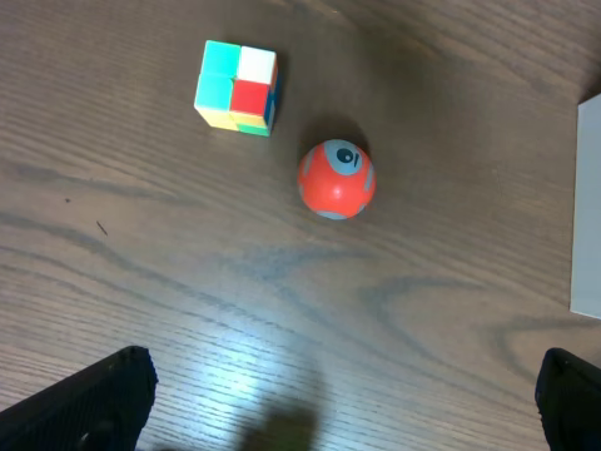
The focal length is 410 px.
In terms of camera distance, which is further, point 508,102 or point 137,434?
point 508,102

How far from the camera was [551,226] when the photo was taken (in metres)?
0.33

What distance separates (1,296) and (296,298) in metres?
0.23

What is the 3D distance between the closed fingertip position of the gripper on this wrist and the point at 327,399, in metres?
0.26

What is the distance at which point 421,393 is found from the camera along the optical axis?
1.080 ft

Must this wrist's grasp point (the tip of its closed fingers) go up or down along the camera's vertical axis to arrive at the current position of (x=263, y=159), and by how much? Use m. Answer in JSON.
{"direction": "up", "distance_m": 0.088}

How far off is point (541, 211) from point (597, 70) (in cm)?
14.0

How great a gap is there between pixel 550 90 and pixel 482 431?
0.990 feet

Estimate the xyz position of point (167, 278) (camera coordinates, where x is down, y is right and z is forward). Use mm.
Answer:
(42, -105, 335)

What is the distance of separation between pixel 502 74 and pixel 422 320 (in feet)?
0.74

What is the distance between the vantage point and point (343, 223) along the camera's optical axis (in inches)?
13.21

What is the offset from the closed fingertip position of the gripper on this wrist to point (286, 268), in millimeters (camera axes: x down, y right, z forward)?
(1, -19, 240)

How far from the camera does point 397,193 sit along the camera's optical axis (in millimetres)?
336

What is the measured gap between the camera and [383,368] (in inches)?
13.00

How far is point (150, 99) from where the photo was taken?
341 mm

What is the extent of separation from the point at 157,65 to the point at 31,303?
212 mm

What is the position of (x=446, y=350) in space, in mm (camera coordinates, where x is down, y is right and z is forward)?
(105, 123, 330)

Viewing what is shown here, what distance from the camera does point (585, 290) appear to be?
0.31 m

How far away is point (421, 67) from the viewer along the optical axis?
341 mm

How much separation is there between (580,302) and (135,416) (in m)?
0.36

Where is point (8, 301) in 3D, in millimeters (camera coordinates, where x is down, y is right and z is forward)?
(59, -225, 335)

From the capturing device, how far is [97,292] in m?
0.34

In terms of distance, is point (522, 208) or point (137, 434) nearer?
point (137, 434)

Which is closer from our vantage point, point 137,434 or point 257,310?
point 137,434

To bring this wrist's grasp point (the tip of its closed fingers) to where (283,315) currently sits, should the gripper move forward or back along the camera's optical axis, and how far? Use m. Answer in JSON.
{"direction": "forward", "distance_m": 0.238}
